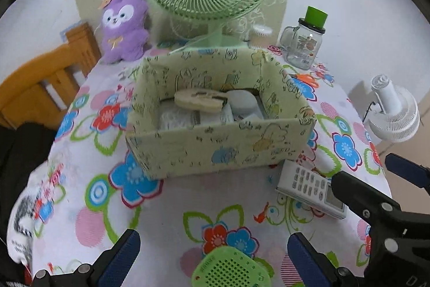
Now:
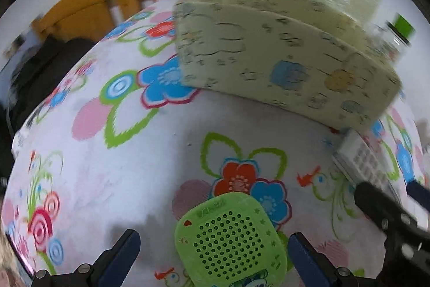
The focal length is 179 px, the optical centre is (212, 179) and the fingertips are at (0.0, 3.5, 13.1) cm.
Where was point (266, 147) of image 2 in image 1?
[226, 207]
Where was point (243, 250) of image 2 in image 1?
[237, 279]
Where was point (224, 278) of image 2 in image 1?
out of view
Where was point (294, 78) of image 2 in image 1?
[228, 156]
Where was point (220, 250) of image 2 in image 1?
[223, 284]
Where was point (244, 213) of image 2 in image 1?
[228, 258]
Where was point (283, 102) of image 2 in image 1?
[227, 167]
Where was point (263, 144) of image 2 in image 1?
[223, 206]
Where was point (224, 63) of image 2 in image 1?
[176, 163]
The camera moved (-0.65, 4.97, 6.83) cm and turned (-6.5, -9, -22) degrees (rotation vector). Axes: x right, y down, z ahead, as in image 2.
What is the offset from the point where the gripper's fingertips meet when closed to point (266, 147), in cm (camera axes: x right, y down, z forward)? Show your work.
Same point in image 1: (226, 207)
Lens distortion: small
With the camera's turn undone = (226, 207) rotated by (6.5, 9, 22) degrees = (246, 196)
Shift in y = 196 - 147 = 49 px
Pixels from centre = 196 - 179 = 17 px
Depth = (focal length * move down - pixels from centre * move ahead) / shift = (179 * 4.97 - 17 * 6.83) / 49 = (889.63 - 116.11) / 49 = 773.52 / 49 = 15.8 cm
Right of the camera ~ 5.0 cm
Down from the camera ~ -3.0 cm
Offset = (right, down, depth) - fingertips = (5.0, -3.0, 15.8) - (0.0, 3.5, 13.1) = (5.0, -6.5, 2.7) cm
Between the fingers? no
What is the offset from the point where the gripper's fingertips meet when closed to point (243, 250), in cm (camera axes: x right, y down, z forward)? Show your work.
Same point in image 1: (237, 279)
Lens distortion: too large to triangulate
Depth by eye ~ 12.4 cm
Right of the camera ~ 2.3 cm
Down from the camera ~ 5.2 cm
Offset = (right, down, depth) - fingertips = (2.3, 5.2, 12.4) - (0.0, 3.5, 13.1) = (2.3, 1.7, -0.7) cm
Between the fingers? maybe
